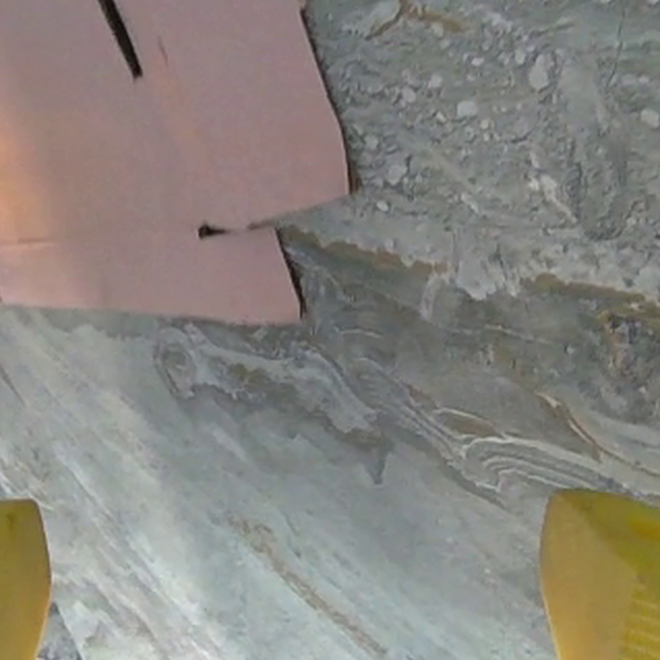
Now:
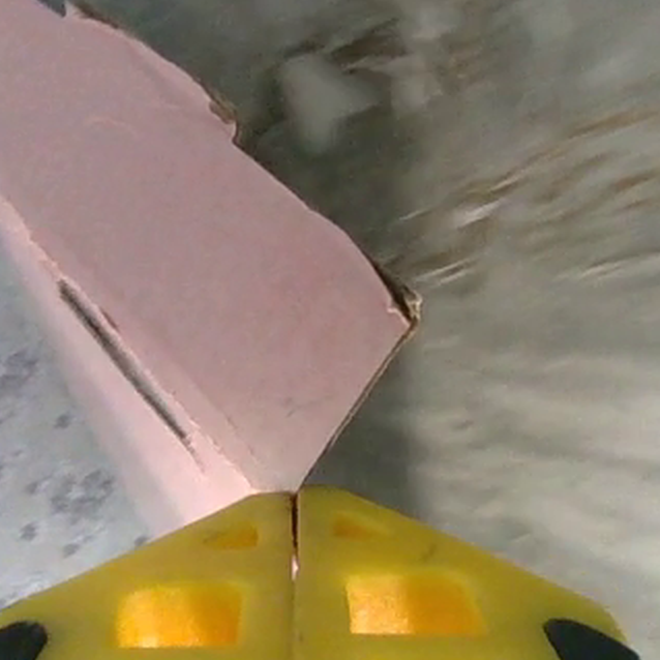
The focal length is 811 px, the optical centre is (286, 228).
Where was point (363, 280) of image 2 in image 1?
moved
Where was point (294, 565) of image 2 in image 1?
moved
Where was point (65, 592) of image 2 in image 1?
on the gripper
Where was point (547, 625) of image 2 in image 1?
on the gripper
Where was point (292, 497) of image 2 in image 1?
on the gripper
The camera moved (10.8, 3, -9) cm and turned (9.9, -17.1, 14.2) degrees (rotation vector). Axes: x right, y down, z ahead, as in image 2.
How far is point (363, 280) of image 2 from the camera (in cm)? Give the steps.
Match in image 1: it moved, so can't triangulate
Depth ≈ 10.2 cm
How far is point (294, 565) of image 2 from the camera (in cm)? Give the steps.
Match in image 1: it moved, so can't triangulate
Depth ≈ 7.3 cm
